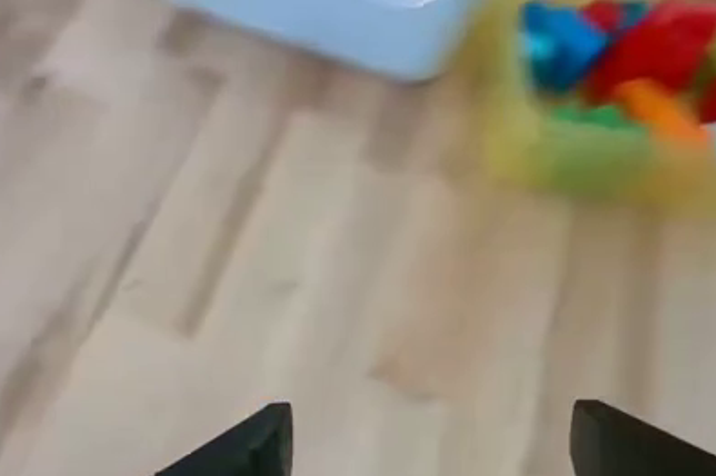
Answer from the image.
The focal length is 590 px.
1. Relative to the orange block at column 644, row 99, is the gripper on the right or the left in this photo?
left
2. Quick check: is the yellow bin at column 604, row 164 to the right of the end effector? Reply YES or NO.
YES
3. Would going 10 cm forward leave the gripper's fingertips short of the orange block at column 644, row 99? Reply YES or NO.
YES
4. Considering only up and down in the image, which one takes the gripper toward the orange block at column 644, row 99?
up
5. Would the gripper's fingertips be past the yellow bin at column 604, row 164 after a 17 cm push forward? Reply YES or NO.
NO
